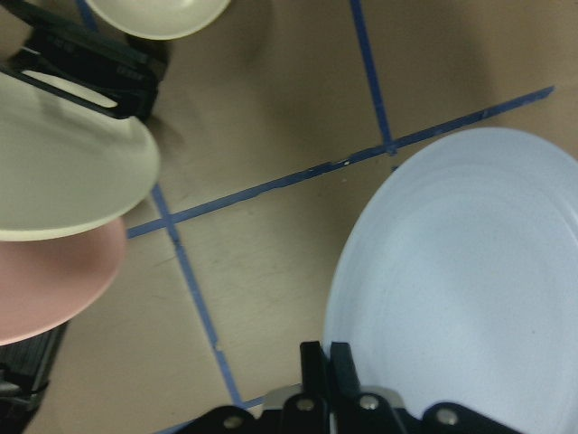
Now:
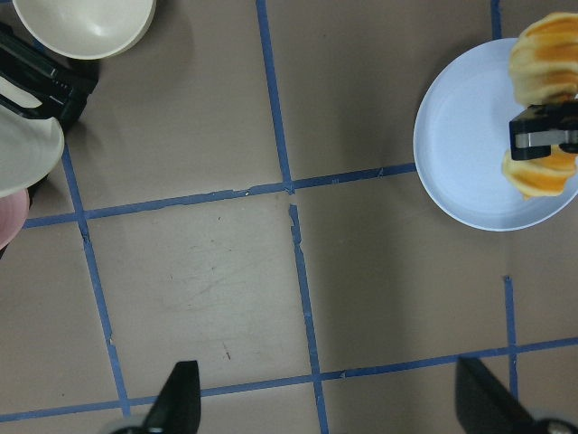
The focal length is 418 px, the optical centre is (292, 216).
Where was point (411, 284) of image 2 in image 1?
hidden
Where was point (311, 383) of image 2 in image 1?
hidden
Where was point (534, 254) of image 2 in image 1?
out of view
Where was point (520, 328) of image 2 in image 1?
out of view
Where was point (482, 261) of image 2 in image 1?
hidden
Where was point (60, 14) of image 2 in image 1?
out of view
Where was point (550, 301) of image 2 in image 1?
out of view
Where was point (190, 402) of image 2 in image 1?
on the gripper
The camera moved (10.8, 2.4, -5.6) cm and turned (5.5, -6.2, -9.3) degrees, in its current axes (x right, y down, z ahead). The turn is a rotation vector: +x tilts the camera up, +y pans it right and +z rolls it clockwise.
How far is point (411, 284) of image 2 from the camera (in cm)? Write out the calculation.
Match in image 1: hidden, so can't triangulate
Depth ≈ 49.7 cm
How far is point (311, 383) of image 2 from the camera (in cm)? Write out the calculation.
Match in image 1: hidden, so can't triangulate
Depth ≈ 52.1 cm
